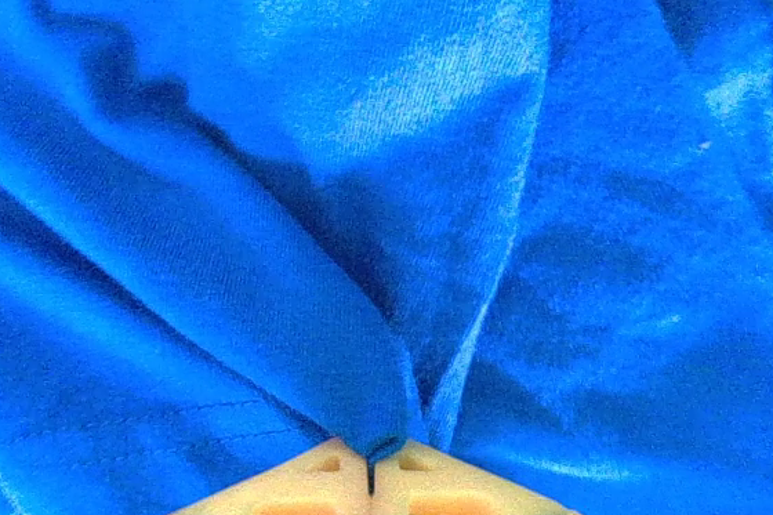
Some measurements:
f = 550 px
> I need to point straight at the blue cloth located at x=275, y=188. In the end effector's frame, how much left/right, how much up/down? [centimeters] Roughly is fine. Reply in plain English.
The gripper should go 2 centimetres to the left and 4 centimetres up.
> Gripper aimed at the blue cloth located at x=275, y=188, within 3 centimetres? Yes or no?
no
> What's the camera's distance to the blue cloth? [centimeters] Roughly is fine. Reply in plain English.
That's 10 centimetres.
